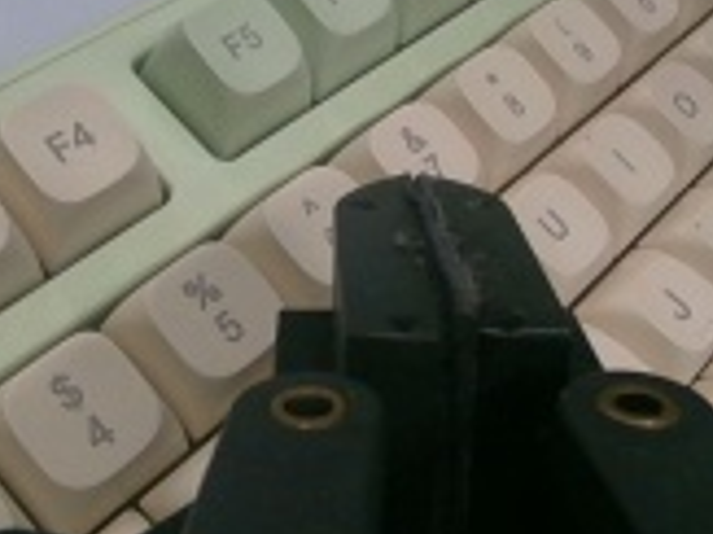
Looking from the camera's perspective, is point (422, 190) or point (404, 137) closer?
point (422, 190)

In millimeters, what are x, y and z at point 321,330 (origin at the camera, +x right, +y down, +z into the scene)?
(-3, 6, 90)

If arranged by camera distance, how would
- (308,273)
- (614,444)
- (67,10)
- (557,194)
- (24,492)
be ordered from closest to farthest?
(614,444) < (24,492) < (308,273) < (557,194) < (67,10)

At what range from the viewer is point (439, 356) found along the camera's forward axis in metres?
0.077

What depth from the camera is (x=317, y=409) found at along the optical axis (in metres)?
0.072

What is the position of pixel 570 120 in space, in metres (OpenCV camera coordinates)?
(0.032, -0.022, 0.146)

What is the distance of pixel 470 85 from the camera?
5.36 inches

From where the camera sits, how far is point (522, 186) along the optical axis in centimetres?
13.5

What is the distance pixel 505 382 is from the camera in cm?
7.7

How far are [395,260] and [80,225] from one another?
1.68 inches

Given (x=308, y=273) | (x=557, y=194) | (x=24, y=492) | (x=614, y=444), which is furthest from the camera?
(x=557, y=194)

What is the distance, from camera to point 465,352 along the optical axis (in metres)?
0.076

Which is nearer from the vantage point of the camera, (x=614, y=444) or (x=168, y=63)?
(x=614, y=444)

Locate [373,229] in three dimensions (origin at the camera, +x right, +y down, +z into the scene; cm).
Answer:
(0.2, -0.4, 9.3)

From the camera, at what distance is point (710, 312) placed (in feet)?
0.436

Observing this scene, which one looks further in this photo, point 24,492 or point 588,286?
point 588,286

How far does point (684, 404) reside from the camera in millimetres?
73

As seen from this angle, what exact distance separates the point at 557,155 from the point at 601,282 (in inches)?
0.78

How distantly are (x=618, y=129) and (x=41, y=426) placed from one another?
94 mm

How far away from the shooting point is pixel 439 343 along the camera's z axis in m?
0.077

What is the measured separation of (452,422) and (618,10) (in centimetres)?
10.1

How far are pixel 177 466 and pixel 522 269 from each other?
0.148ft
